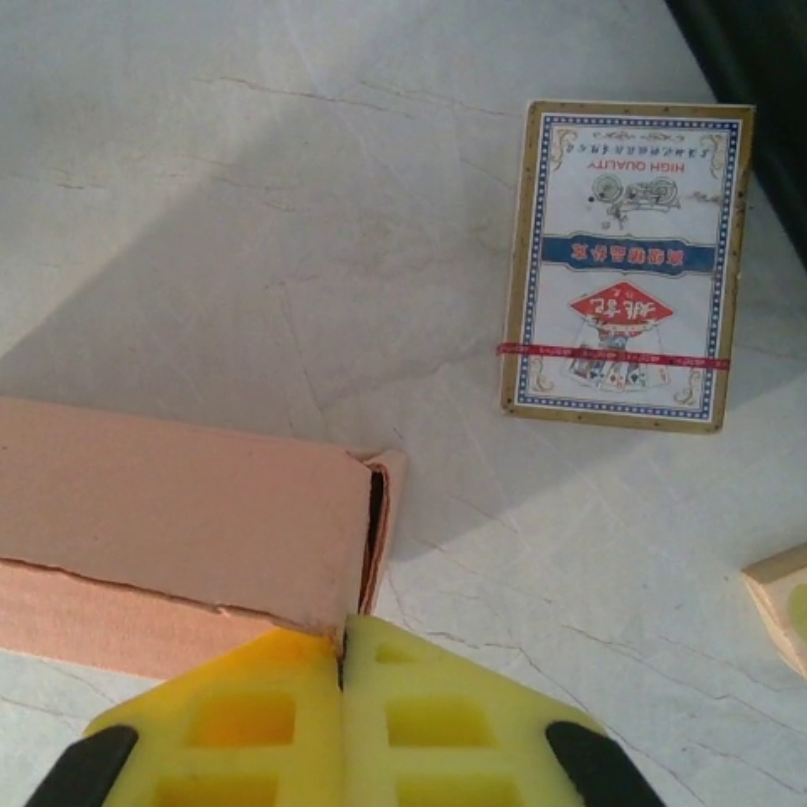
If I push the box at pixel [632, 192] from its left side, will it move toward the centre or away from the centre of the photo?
Away from the centre
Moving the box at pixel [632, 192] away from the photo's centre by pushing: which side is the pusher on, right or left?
Left
